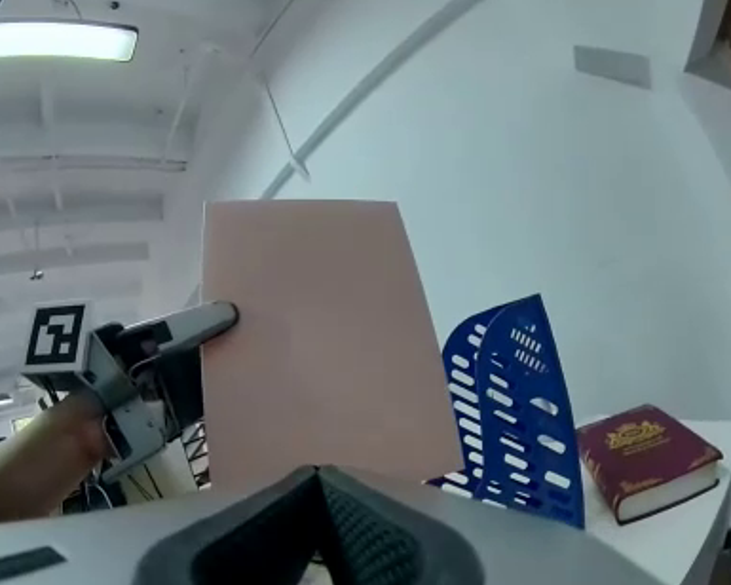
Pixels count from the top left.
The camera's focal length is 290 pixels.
Question: Which would the camera see as farther away: the spot at (545, 226) or the holder at (521, 397)?
Answer: The spot at (545, 226)

Question: Which would the camera see as farther away: the spot at (74, 325) or the spot at (143, 158)?
Answer: The spot at (143, 158)

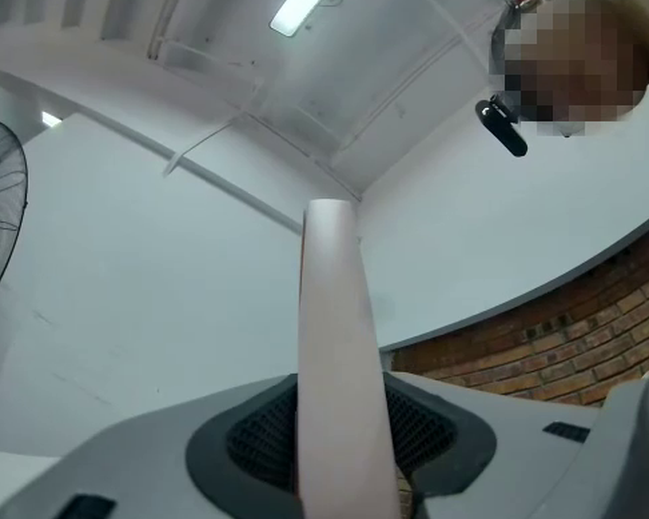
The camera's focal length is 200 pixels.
Question: Which would the camera see as farther away: the spot at (353, 100) or the folder at (334, 390)?
Answer: The spot at (353, 100)

Question: Which would the camera see as farther away: the spot at (274, 122) or the spot at (394, 279)?
Answer: The spot at (274, 122)

